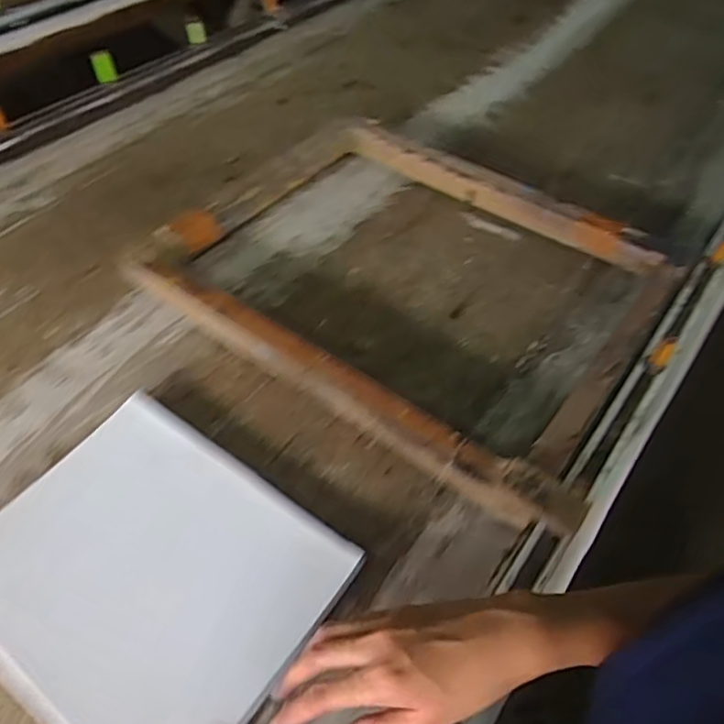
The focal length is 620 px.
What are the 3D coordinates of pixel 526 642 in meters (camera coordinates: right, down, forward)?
(0.092, 0.157, 0.346)

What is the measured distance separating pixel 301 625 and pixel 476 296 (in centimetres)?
40.9

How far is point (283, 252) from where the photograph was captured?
0.77 m

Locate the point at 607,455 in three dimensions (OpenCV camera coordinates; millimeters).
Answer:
(216, 83, 545)

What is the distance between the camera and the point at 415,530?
53.0cm

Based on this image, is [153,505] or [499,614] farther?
[153,505]

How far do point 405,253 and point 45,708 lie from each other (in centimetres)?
56.7

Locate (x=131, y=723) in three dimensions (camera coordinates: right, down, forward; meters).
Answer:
(-0.161, 0.253, 0.432)

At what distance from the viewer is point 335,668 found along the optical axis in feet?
1.18

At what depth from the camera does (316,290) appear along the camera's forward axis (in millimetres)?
712

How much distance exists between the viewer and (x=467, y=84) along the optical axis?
1093 mm

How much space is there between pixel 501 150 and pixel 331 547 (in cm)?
71.7

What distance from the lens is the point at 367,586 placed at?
496 millimetres

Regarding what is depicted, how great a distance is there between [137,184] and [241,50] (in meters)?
0.43

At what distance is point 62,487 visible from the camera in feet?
1.75

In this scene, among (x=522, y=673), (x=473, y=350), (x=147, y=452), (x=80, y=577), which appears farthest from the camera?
(x=473, y=350)

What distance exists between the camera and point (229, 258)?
29.24 inches

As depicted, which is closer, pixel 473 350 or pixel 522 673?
pixel 522 673

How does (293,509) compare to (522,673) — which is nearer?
(522,673)

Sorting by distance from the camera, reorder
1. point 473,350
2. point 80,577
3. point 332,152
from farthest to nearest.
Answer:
point 332,152 → point 473,350 → point 80,577

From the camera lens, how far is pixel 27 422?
1.928ft

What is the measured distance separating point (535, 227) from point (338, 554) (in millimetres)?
487

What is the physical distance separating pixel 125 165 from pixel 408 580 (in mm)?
715
